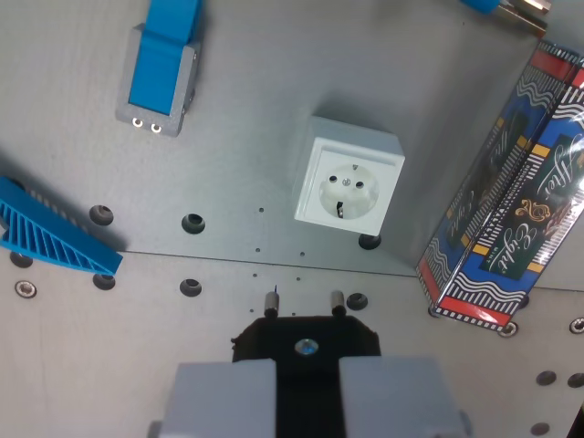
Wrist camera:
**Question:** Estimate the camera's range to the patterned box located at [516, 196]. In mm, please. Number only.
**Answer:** 357

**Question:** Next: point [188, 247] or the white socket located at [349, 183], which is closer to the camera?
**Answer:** white socket located at [349, 183]

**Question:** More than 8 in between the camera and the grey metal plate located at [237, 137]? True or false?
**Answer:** True

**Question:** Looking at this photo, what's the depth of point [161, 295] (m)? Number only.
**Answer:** 0.458

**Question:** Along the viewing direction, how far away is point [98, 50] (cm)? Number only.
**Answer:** 36.7

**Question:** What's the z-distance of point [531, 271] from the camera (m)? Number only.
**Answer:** 0.383

